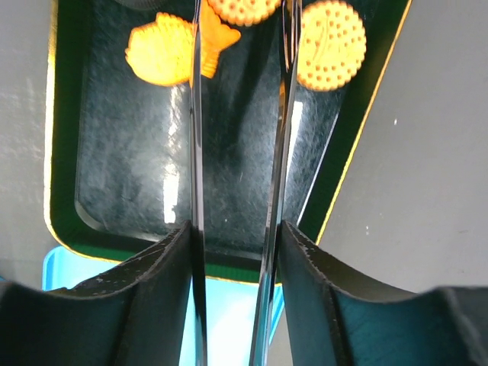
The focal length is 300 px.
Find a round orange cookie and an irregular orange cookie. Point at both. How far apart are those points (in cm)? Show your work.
Round orange cookie: at (246, 13), depth ≈ 16.6 cm
Irregular orange cookie: at (332, 41), depth ≈ 17.2 cm
Difference in the image plane ≈ 5.2 cm
Depth difference = 17.2 - 16.6 = 0.6 cm
Total distance = √(difference in the image plane² + depth difference²) = √(5.2² + 0.6²) = 5.2 cm
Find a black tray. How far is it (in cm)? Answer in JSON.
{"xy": [119, 179], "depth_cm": 20.4}
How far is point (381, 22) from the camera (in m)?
0.175
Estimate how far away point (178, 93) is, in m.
0.187
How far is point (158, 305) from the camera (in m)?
0.081
